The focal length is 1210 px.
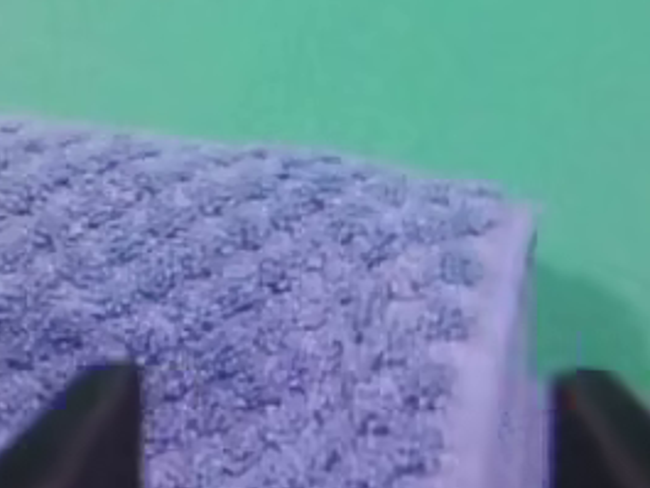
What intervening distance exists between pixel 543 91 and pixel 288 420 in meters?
0.079

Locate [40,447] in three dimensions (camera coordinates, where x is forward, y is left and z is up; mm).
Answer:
(101, 23, -16)

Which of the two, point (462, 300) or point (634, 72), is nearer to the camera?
point (462, 300)

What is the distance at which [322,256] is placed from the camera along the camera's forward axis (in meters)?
0.180

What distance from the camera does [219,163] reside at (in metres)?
0.189

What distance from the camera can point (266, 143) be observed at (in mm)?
212

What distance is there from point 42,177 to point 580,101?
94 mm

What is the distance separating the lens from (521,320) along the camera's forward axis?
7.09 inches

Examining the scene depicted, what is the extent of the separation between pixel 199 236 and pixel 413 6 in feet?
0.219

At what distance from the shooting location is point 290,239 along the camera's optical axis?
182 mm

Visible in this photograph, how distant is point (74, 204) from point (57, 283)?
12 millimetres

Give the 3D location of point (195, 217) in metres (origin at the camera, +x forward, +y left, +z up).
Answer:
(0.184, 0.020, 0.004)

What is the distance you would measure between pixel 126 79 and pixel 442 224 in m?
0.071

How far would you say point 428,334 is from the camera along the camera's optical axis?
170 millimetres

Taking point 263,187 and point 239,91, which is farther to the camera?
point 239,91

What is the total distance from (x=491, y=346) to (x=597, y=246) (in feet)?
0.152

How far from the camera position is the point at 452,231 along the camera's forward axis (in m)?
0.178

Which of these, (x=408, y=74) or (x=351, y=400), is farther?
(x=408, y=74)

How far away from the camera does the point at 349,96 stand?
21.6 cm

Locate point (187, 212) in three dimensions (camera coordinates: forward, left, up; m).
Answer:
(0.184, 0.021, 0.005)

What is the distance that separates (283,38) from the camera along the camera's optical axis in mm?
220
